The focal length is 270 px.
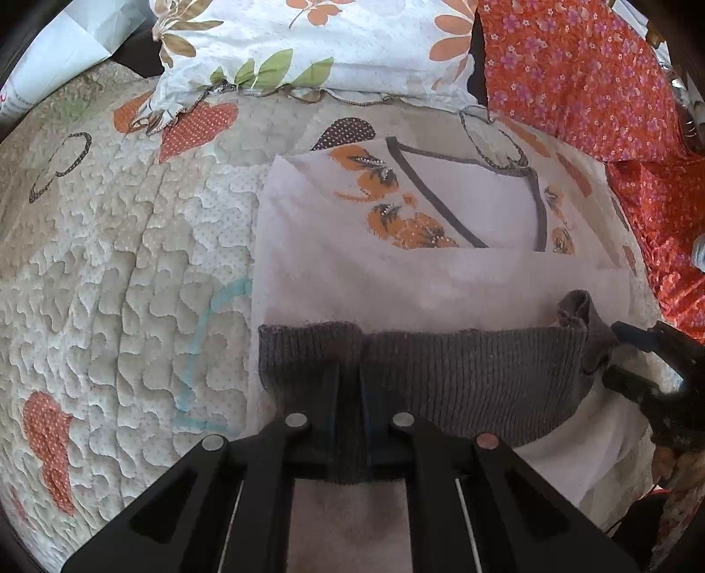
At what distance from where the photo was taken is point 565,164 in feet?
1.015

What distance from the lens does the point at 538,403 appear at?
5.26 inches

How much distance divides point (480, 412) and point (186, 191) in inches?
10.07

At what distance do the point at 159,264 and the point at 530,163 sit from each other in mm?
421

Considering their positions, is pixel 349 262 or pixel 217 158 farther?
pixel 217 158

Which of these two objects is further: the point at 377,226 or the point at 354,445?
the point at 377,226

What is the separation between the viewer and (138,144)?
0.178 m

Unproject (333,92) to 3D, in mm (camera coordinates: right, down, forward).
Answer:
(-17, -223, 237)

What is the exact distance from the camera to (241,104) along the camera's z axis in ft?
0.709

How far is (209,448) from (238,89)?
12.92 inches

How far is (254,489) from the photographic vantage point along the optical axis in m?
0.050

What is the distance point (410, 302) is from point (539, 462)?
0.153 metres

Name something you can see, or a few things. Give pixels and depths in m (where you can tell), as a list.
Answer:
- quilt [110, 264]
- red flowered cloth [573, 74]
- grey ribbed hem [484, 366]: 0.134 m
- pale pink sweater [440, 282]: 0.173 m
- floral pillow [331, 48]

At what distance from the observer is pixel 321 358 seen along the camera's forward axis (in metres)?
0.124

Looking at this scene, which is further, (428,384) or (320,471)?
(428,384)

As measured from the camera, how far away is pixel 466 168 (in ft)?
0.755

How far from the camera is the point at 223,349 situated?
144 millimetres

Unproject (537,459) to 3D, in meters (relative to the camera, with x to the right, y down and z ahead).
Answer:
(0.132, 0.115, 0.129)
